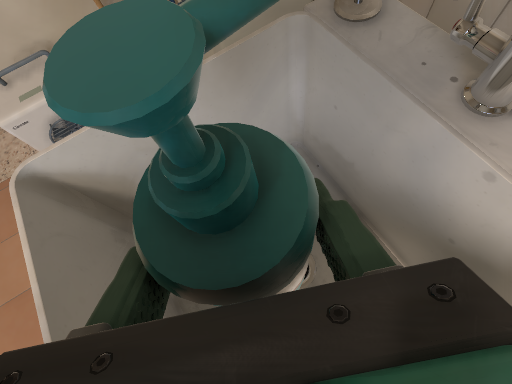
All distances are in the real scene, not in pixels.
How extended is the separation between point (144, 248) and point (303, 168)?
58 mm

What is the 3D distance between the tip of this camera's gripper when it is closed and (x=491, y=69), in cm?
31.1

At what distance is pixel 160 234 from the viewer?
0.290ft

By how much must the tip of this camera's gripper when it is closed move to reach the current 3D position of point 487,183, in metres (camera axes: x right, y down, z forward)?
(0.261, -0.019, 0.150)

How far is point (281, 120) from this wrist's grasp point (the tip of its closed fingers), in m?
0.485

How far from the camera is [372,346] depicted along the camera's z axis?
1.92 inches

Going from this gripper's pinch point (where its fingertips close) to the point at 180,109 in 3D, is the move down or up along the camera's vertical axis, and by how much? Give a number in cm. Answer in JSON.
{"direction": "up", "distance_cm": 2.3}

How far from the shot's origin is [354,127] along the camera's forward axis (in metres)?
0.461

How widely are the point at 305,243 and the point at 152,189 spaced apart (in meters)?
0.048

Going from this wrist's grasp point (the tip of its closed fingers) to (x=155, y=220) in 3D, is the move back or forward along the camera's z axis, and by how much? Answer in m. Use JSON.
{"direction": "back", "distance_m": 0.062}

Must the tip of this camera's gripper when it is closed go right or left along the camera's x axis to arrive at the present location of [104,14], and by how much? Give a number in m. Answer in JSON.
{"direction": "left", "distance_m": 0.016}

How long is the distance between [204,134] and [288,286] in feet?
0.235

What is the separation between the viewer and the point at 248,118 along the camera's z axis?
1.779ft

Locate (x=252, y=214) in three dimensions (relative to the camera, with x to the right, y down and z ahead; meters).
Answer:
(-0.001, 0.007, 0.086)

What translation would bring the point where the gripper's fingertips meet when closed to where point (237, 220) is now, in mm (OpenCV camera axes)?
(3, -2, -72)

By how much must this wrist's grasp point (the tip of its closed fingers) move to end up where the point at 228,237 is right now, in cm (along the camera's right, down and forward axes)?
(0.0, 0.4, -6.8)

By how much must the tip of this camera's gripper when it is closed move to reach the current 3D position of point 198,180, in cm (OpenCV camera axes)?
(-0.5, -1.3, -8.7)

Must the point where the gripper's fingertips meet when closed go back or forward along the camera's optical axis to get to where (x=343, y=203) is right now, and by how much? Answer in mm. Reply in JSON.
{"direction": "back", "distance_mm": 37}

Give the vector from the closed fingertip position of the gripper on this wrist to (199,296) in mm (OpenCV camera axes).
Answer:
(-9, 22, -68)

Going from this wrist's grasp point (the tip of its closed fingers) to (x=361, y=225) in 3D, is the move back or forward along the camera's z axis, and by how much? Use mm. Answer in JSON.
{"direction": "back", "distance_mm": 52}
